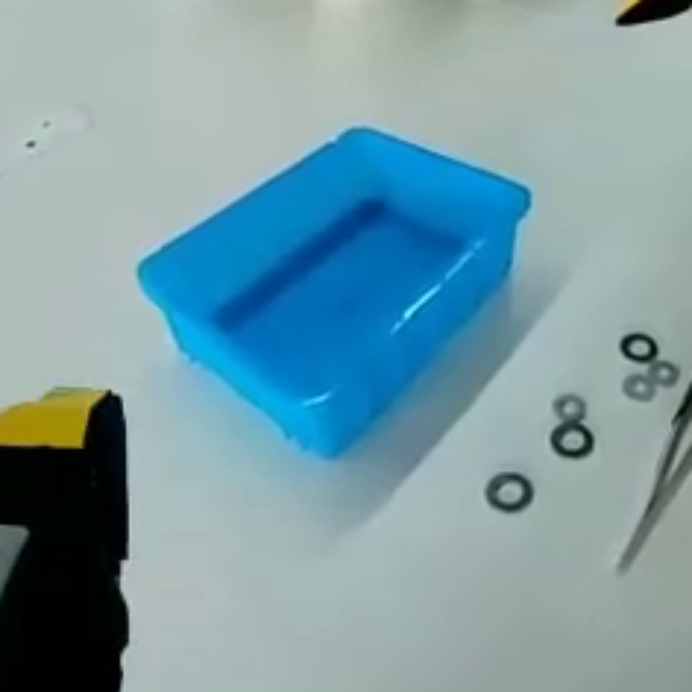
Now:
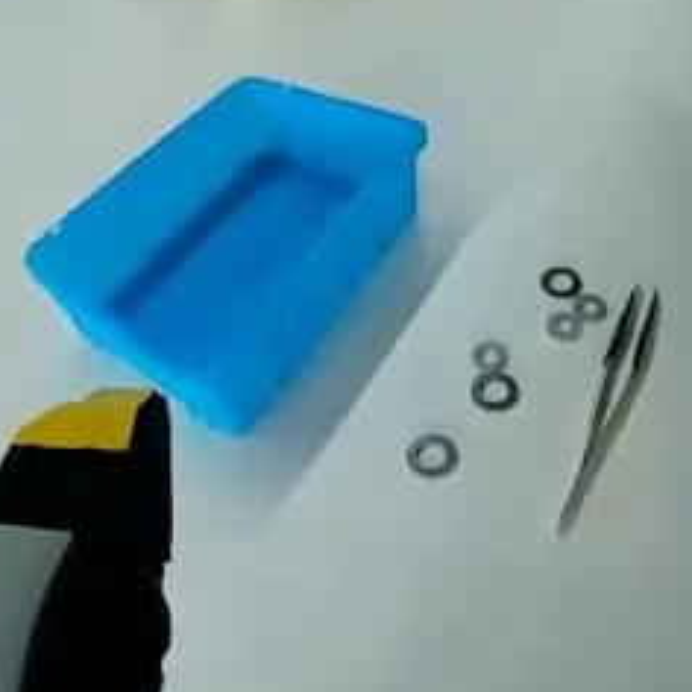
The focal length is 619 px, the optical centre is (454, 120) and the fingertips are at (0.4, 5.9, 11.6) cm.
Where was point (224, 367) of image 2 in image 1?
[322, 393]
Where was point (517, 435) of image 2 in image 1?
[589, 481]
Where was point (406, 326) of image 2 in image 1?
[494, 374]
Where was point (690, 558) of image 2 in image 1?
out of view
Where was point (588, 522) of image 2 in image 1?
[646, 564]
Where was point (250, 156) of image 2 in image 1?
[354, 201]
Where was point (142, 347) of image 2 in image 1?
[242, 366]
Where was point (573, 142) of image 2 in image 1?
[657, 216]
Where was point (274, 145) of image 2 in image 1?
[377, 192]
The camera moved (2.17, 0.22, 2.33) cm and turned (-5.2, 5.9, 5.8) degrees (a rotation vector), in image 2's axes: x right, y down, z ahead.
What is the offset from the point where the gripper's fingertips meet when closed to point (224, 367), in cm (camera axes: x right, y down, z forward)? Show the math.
Match in image 1: (322, 393)
Lens distortion: too large to triangulate
Depth: about 19.0 cm
Right of the camera: about -7.9 cm
Down from the camera: about 8.5 cm
From the fingertips = (right, down, depth) - fingertips = (-7.9, 8.5, 19.0) - (0.4, 5.9, 11.6) = (-8.3, 2.6, 7.4) cm
Between the fingers? no
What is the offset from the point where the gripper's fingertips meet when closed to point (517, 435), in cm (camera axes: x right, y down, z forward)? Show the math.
Match in image 1: (589, 481)
Lens distortion: too large to triangulate
Depth: about 21.5 cm
Right of the camera: about 2.4 cm
Down from the camera: about 12.1 cm
From the fingertips = (right, down, depth) - fingertips = (2.4, 12.1, 21.5) - (0.4, 5.9, 11.6) = (2.0, 6.2, 9.9) cm
Between the fingers? no
